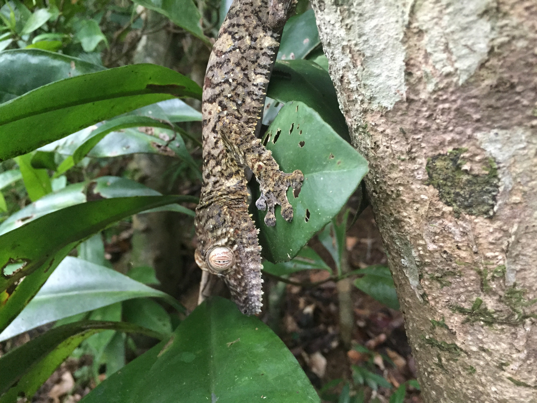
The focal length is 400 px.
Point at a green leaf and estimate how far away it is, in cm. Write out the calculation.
Position in the image: (319, 179)
Opposite edges: (293, 257), (319, 115)
Size in the image = √((319 − 293)² + (257 − 115)²) = 144 px
Physical size ≈ 5.2 cm
Distance from the camera = focal length × physical size / size in the image = 400 × 5.2 / 144 = 14.4 cm
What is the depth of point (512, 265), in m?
0.132
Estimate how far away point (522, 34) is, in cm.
11.1
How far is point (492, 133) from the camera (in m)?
0.122
